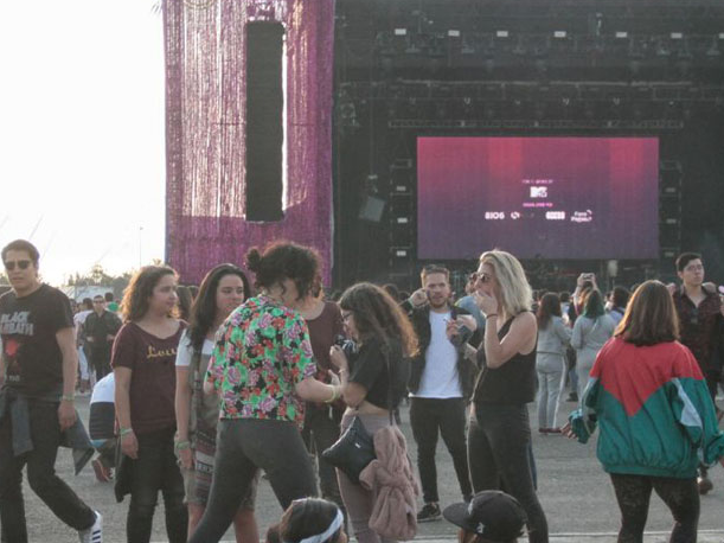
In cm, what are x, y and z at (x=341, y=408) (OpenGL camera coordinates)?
(-15, -99, -1110)

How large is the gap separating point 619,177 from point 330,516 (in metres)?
28.8

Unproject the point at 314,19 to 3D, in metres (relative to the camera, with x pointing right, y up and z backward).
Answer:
(-0.95, 5.04, -30.61)

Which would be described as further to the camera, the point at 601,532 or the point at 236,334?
the point at 601,532

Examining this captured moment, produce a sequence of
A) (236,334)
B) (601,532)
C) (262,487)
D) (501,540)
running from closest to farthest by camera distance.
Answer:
(501,540) → (236,334) → (601,532) → (262,487)

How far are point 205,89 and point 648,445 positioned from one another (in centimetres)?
2582

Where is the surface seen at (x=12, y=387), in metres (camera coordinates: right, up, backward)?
(-1.77, -0.58, -7.78)

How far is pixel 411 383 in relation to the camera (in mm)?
9332

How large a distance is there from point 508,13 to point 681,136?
543 centimetres

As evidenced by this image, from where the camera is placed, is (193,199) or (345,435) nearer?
(345,435)

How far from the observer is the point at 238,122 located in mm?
31726

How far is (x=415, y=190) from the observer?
3337cm

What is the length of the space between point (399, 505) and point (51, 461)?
87.1 inches

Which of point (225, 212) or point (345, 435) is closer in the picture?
point (345, 435)

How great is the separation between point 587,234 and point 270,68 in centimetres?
765

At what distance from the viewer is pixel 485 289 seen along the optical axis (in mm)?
7509

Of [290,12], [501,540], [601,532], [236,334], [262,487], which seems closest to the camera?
[501,540]

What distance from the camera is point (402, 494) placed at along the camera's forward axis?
638 centimetres

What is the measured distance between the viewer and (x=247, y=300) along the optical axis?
6.52 metres

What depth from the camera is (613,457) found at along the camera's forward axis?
656cm

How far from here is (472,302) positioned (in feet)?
54.3

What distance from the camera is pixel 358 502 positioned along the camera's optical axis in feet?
21.6

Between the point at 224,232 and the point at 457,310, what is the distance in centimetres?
2139
